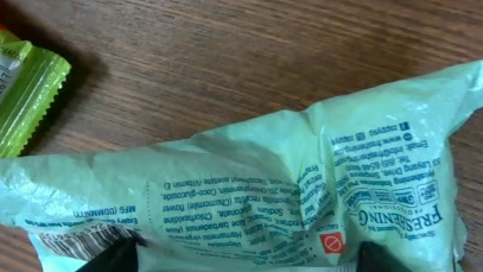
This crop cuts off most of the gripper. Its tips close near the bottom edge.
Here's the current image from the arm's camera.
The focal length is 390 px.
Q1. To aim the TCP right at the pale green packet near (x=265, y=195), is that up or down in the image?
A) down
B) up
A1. B) up

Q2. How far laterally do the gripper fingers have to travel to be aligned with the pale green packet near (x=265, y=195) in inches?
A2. Right by 0.2 inches

